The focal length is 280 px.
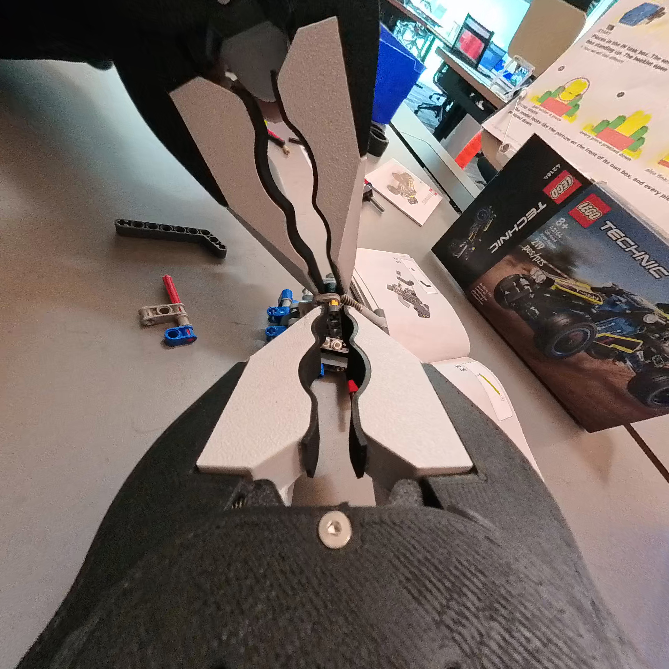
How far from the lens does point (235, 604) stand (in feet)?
0.14

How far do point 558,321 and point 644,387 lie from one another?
0.272 ft

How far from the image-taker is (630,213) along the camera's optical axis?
0.22m

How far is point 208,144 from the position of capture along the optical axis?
111mm

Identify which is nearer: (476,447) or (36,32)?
(476,447)

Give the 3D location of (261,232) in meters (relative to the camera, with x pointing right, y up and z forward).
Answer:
(-0.034, 0.047, 0.129)

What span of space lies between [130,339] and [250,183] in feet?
0.34

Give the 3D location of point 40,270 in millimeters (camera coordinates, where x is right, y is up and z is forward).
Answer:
(-156, 34, 149)

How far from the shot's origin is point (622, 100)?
12.59 inches

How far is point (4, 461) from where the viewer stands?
0.11 meters

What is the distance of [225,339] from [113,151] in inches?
7.16

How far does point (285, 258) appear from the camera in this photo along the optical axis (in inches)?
5.44

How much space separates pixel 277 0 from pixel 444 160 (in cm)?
64.6

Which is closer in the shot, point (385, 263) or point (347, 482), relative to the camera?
point (347, 482)

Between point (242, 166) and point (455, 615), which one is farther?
point (242, 166)

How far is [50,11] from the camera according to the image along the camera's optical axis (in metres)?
0.17

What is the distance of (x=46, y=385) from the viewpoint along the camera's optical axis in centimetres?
12.5

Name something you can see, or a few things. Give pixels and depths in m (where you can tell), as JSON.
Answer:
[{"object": "grey worktop", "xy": [72, 380], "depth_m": 0.130}, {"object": "open instruction booklet", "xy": [416, 307], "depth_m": 0.257}, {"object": "large illustrated sheet", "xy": [597, 90], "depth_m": 0.335}, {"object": "printed toy box", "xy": [579, 307], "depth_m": 0.257}, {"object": "coiled spring", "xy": [353, 302]}, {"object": "dark grey angled beam", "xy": [170, 233], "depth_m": 0.189}]
